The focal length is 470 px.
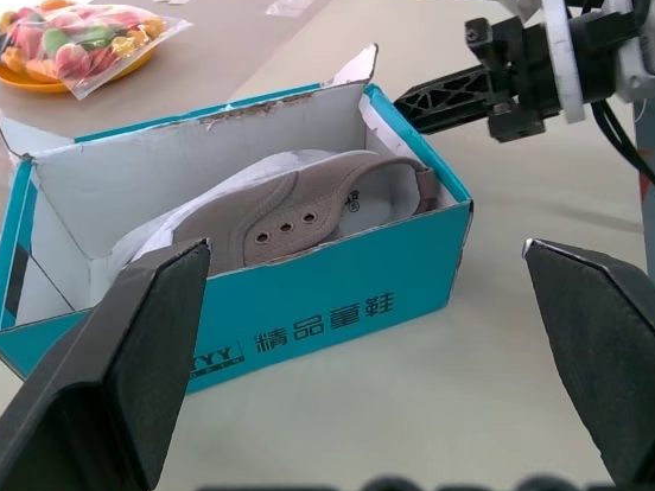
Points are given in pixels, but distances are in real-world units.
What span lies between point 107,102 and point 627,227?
1.636ft

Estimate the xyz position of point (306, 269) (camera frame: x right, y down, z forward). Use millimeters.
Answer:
(-10, 11, 217)

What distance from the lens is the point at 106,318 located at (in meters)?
0.066

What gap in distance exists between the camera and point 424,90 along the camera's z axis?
0.289 meters

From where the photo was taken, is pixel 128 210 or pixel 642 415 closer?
pixel 642 415

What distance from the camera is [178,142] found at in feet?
0.945

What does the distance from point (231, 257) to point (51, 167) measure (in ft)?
0.421

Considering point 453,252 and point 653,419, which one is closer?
point 653,419

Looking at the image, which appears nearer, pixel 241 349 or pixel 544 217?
pixel 241 349

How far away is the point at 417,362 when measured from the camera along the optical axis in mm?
257

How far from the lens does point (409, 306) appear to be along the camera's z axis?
0.266 m

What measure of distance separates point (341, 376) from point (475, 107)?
0.176 m

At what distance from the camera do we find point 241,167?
1.013ft

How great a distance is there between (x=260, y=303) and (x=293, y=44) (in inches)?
17.78

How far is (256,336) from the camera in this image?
240 millimetres

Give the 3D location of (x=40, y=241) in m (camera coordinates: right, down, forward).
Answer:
(-0.156, -0.002, 0.252)

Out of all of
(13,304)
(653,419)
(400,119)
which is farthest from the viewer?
(400,119)

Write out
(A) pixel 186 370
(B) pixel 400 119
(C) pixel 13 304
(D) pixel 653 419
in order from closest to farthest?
(D) pixel 653 419 < (A) pixel 186 370 < (C) pixel 13 304 < (B) pixel 400 119

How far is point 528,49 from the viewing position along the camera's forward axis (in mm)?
236

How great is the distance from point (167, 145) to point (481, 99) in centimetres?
19.1

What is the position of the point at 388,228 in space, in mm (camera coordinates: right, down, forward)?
(28, -8, 213)

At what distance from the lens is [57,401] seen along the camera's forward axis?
57 mm

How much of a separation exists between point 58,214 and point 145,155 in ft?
0.211
